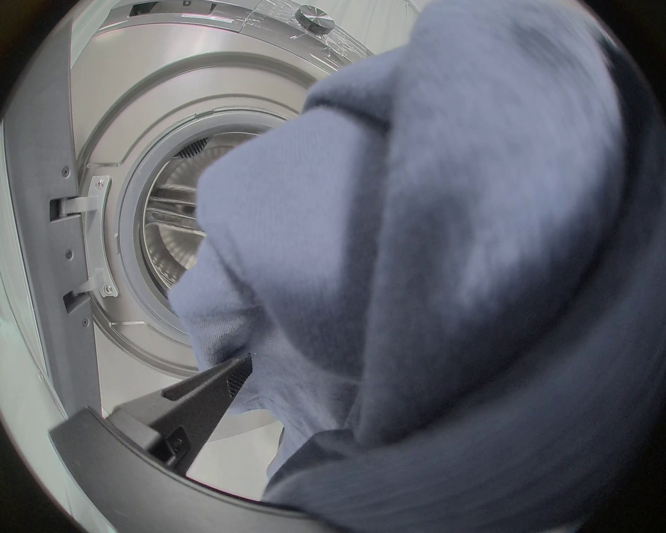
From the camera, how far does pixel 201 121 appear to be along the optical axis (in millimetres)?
126

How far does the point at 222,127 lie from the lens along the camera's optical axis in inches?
5.77

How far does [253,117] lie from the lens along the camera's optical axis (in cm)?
15.5

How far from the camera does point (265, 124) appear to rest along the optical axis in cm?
16.7

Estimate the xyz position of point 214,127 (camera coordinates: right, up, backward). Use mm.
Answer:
(-125, 146, -139)

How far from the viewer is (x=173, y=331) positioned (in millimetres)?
177

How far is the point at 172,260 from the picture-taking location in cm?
36.4

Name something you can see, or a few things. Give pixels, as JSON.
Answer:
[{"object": "navy garment", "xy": [416, 263]}]

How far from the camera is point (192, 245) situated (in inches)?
15.34

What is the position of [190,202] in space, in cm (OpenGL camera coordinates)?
(-34.6, 15.4, -35.3)

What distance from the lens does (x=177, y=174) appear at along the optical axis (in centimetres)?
32.0
